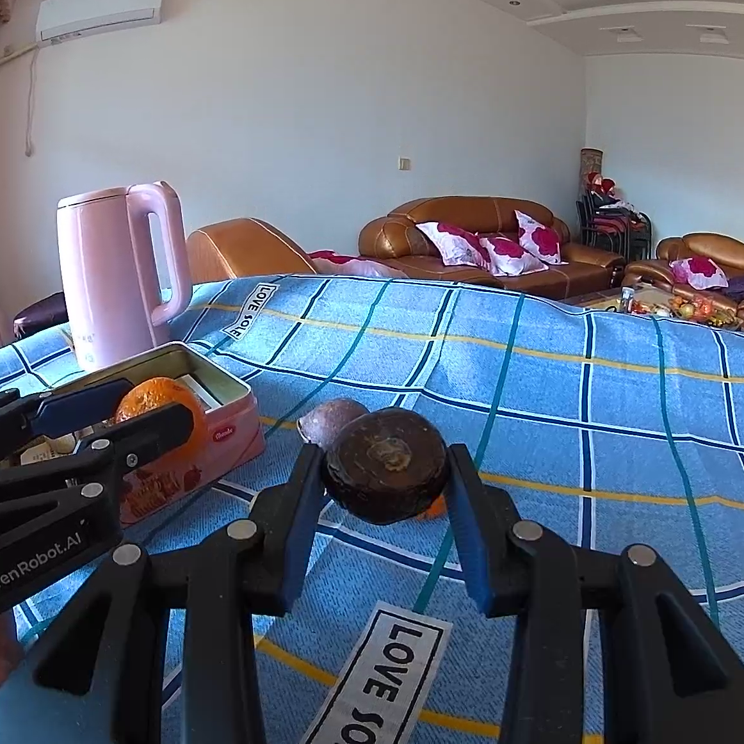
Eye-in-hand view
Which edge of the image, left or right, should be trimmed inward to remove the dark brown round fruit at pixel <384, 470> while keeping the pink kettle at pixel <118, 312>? right
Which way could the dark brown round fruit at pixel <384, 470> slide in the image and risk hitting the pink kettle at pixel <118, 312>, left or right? left
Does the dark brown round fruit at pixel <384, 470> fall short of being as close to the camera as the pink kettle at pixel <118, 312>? no
